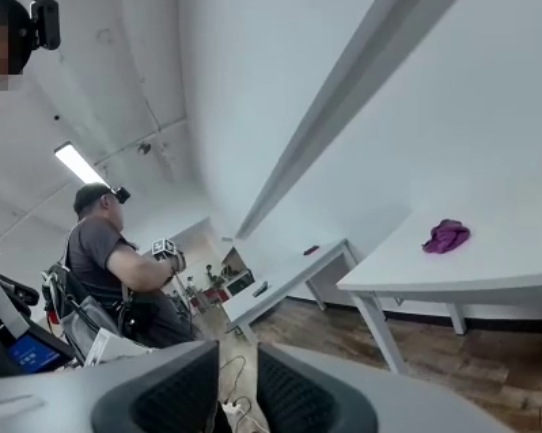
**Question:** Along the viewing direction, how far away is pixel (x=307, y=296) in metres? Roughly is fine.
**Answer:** 2.6

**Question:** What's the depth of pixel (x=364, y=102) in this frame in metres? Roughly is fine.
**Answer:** 0.9

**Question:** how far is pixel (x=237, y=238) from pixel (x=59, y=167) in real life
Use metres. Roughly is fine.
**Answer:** 3.0

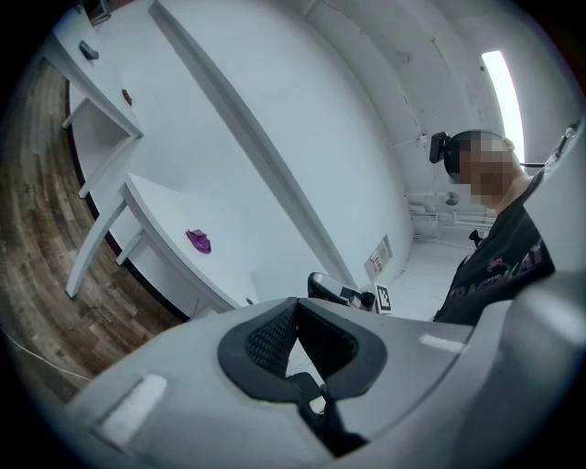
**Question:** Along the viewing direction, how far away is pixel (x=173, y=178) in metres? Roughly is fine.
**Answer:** 0.7

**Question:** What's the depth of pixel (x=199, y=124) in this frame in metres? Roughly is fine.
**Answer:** 0.8

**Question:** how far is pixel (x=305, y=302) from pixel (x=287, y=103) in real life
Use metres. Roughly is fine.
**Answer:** 1.3

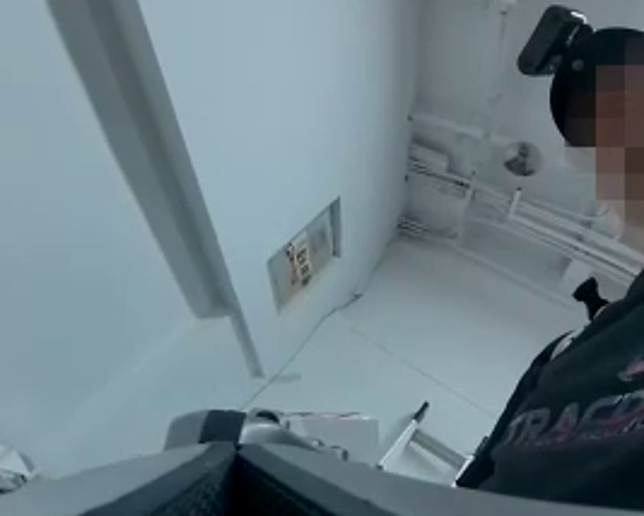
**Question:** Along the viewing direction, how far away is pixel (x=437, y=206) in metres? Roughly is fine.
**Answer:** 2.5

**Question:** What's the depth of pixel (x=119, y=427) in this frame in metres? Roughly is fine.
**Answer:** 1.3

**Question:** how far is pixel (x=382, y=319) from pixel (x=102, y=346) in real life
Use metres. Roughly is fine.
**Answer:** 1.7

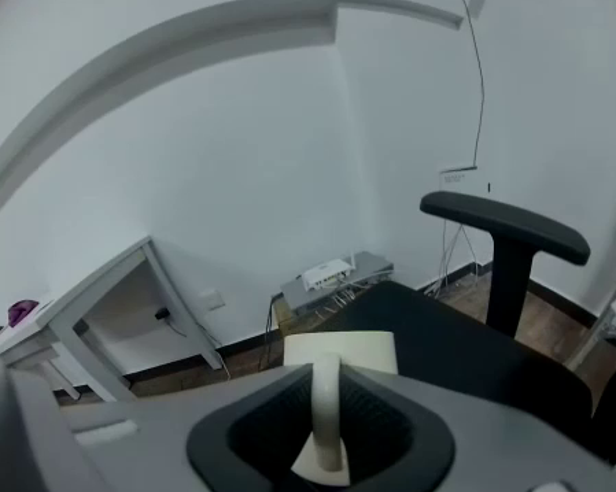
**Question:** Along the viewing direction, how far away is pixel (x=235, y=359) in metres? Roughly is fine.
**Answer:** 1.0

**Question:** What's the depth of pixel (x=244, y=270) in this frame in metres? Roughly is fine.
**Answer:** 0.9

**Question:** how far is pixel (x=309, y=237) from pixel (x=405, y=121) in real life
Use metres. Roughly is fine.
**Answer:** 0.6

